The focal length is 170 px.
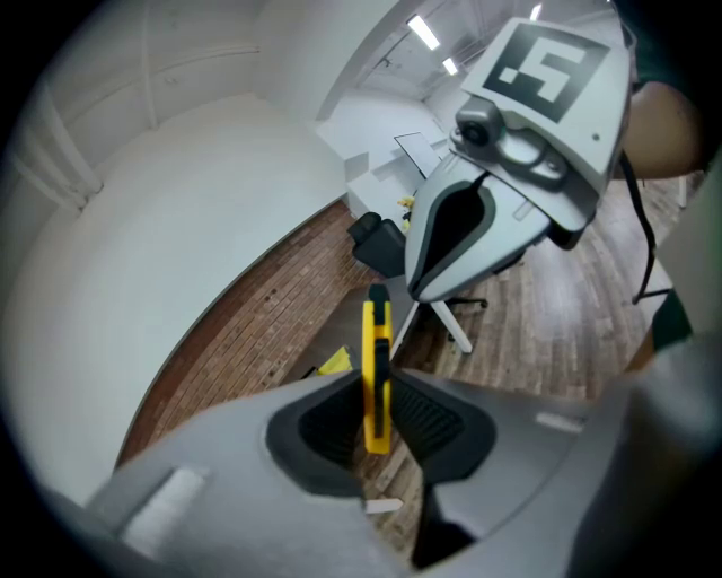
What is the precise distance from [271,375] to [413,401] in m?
1.308

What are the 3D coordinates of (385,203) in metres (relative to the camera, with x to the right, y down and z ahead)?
(0.181, -0.844, 1.626)

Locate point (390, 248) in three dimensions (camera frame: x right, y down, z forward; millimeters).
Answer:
(201, -323, 1426)

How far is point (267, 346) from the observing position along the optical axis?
1.055 metres

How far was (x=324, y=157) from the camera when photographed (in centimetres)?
126.6

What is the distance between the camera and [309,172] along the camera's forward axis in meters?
1.237

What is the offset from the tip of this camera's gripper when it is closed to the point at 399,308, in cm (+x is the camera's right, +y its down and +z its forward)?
(14.1, 4.8, 65.9)

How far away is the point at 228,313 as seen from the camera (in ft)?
3.087

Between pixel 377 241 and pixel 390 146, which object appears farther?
pixel 390 146

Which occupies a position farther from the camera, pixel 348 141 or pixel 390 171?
pixel 390 171

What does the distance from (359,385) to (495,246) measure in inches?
4.53

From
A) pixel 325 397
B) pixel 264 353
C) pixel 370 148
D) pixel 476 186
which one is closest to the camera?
pixel 325 397

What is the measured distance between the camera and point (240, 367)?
0.924 m

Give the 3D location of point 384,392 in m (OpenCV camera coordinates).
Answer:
(0.011, 0.068, 0.099)

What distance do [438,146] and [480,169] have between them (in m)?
4.557

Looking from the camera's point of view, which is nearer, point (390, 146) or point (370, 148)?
point (370, 148)

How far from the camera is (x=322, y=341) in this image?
3.561 feet

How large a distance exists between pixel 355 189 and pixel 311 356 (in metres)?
1.448

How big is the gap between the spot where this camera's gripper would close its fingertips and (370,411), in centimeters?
3.2

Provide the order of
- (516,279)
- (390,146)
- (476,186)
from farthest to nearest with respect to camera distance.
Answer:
1. (390,146)
2. (516,279)
3. (476,186)

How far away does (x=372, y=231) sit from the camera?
4.635ft

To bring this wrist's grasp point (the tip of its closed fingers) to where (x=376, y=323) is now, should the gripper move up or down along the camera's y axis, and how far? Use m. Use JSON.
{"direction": "up", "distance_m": 0.029}

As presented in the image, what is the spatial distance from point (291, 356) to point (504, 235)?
1340mm

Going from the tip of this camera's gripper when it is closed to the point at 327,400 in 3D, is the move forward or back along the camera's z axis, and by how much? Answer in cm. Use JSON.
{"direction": "back", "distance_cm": 4.5}

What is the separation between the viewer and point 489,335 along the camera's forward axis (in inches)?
41.36

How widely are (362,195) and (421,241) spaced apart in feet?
5.233

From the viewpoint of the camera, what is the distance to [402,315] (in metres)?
0.721
